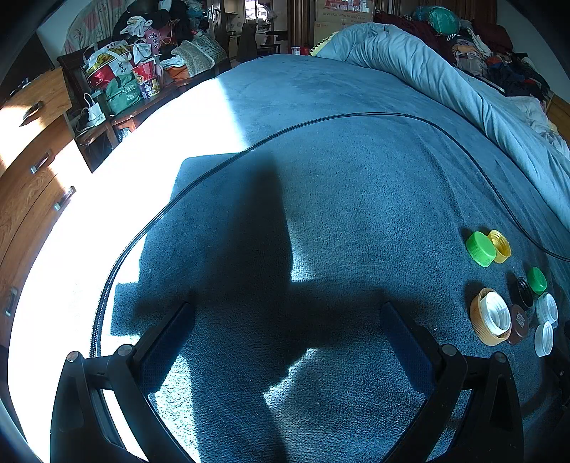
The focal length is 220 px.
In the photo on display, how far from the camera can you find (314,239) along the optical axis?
0.138 meters

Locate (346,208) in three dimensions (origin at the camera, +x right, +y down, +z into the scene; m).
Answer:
(0.044, -0.023, 0.153)

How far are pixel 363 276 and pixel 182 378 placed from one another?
4.55 inches

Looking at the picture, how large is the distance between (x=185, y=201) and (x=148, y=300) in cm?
8.3

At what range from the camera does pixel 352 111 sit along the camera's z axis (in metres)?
0.272

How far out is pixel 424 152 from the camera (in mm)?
215

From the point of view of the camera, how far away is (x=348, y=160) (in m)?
0.190

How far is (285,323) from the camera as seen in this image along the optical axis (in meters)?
0.108

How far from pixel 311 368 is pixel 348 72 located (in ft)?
2.452

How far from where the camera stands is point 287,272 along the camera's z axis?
0.125 meters

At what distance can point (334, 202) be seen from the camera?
0.157m

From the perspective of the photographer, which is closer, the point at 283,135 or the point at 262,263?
the point at 262,263

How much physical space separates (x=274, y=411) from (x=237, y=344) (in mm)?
39

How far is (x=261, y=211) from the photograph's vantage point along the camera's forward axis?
152mm

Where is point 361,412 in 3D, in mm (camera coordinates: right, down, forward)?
(37, 84, 78)

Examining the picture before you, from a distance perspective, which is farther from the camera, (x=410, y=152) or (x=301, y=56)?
(x=301, y=56)

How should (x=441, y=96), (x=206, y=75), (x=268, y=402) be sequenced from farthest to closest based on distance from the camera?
(x=206, y=75) > (x=441, y=96) > (x=268, y=402)

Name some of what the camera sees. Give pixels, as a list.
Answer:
- cluttered stand (121, 86)
- tan cap (477, 320)
